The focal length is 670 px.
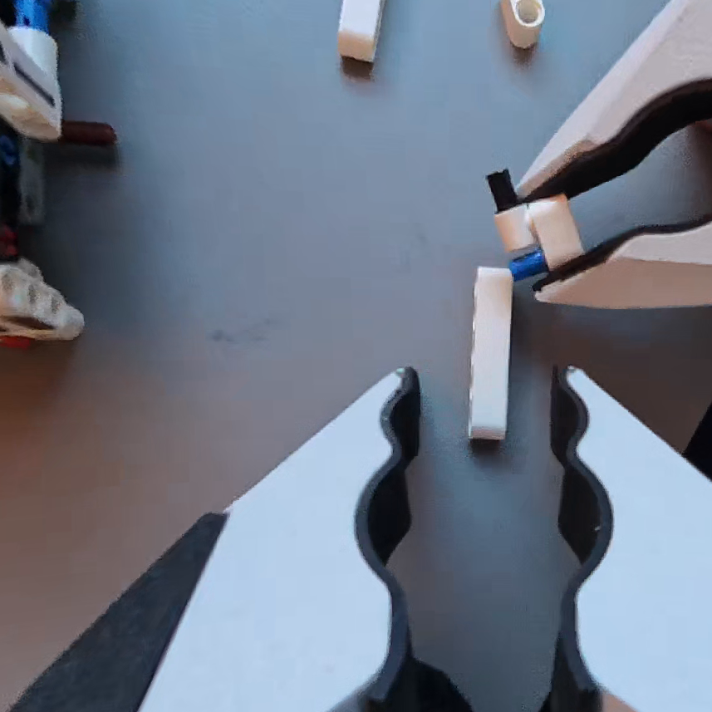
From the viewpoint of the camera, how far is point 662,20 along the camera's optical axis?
0.404ft

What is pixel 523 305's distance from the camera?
159 millimetres

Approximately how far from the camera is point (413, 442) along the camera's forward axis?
11.9cm

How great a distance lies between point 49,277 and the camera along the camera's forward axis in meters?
0.167

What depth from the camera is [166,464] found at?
0.518 feet

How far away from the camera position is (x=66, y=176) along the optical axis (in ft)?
0.557

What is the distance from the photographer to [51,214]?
0.553 feet

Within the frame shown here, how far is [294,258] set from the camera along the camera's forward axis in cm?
16.4

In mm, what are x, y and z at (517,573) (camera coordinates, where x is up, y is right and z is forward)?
(-52, 39, 148)

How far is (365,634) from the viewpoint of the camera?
0.243ft
